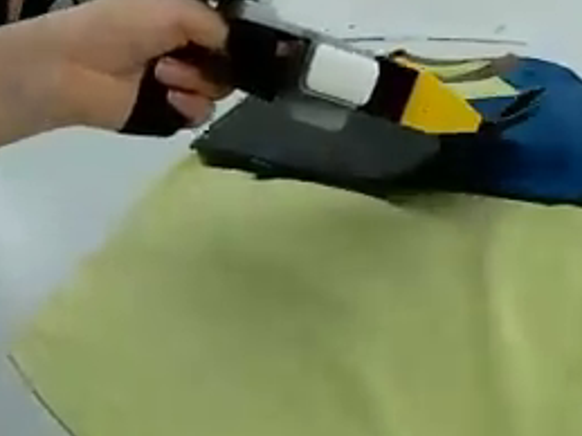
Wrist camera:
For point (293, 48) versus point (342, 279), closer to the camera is point (293, 48).
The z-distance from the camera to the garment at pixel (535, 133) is 0.29m.
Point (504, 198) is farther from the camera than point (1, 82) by 0.08m.
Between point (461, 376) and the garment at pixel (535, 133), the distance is 0.19m.
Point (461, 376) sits 0.18m from the camera.
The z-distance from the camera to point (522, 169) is 0.27m.
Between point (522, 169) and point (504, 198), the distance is 0.03m.
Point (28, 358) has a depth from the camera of 0.29m.
